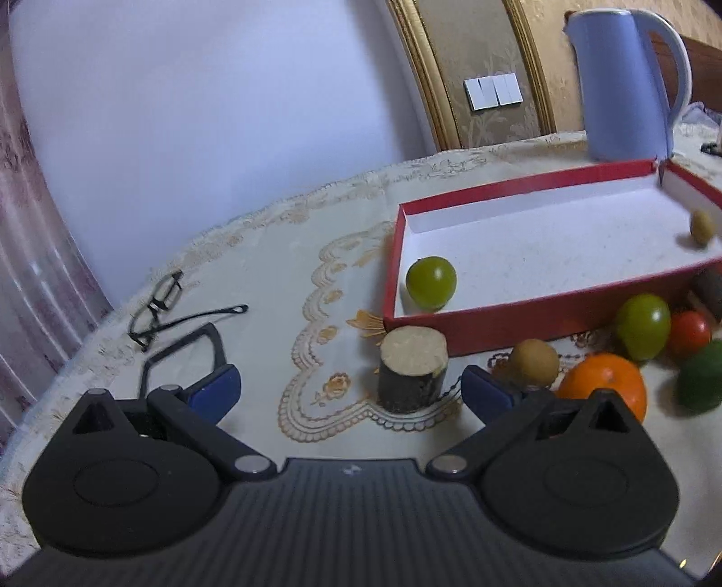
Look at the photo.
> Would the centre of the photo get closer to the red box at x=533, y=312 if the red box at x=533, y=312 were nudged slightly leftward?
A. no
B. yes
B
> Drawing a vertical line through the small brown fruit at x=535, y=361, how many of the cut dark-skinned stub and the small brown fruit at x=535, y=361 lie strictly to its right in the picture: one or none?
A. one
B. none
B
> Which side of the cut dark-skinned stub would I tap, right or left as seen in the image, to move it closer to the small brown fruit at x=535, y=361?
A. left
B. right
A
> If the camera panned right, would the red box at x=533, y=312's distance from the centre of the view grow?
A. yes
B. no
B
